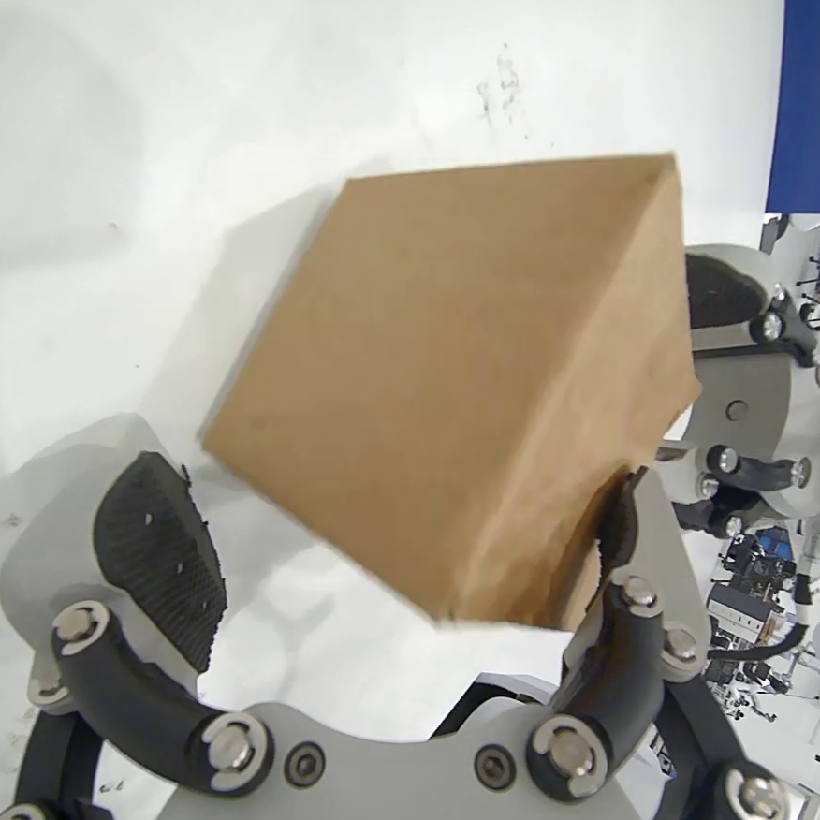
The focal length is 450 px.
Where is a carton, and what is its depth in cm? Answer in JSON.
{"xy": [461, 388], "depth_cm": 8.1}
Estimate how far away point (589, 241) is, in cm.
7.7
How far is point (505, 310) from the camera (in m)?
0.081
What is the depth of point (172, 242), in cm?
9.8
